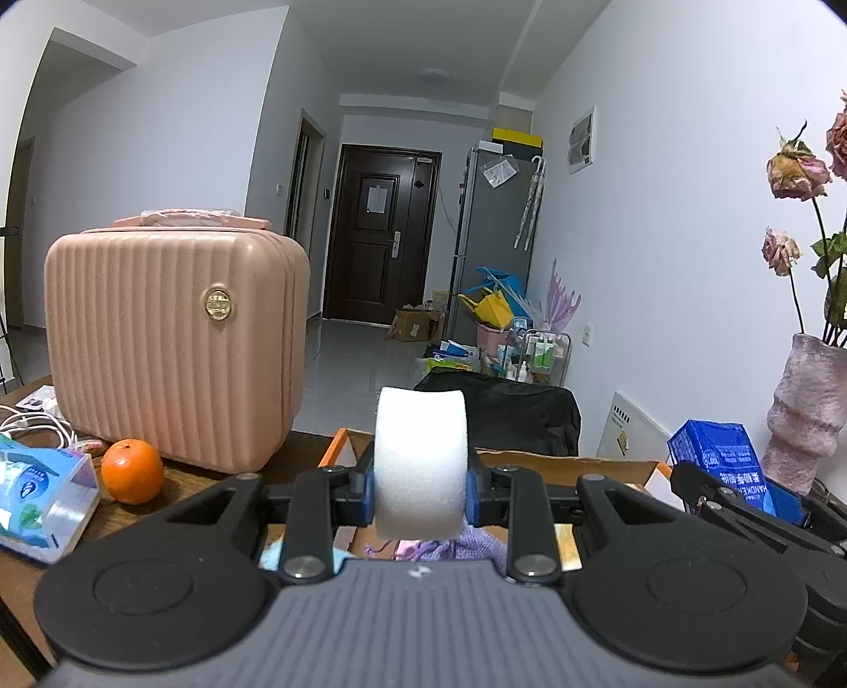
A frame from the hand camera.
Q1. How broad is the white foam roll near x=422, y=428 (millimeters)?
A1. 29 mm

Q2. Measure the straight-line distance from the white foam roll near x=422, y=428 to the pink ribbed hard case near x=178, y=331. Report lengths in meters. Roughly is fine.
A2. 0.28 m

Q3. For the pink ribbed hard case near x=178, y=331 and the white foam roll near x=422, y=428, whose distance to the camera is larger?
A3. the pink ribbed hard case

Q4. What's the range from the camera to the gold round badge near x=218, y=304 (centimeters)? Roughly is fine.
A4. 30 cm

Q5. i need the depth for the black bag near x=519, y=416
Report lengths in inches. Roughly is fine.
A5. 44 in

